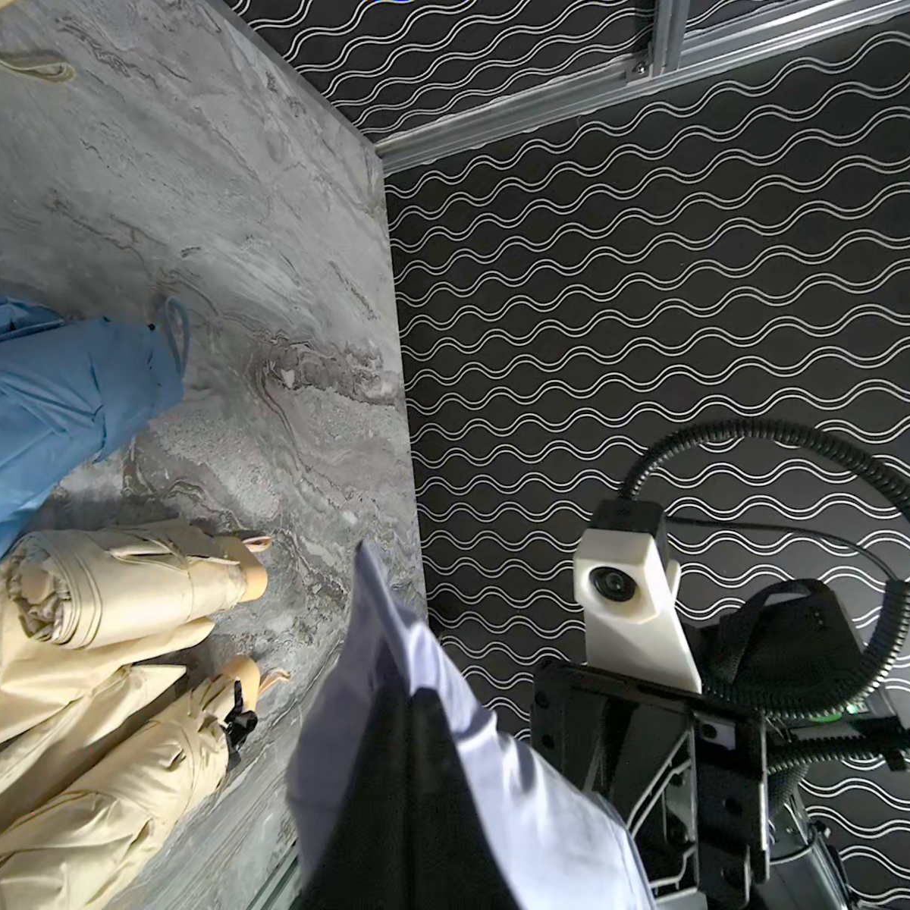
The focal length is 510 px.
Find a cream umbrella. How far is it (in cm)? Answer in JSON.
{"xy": [66, 858], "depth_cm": 23.5}
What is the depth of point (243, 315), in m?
0.46
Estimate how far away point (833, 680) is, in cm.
25.1
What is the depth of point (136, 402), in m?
0.29
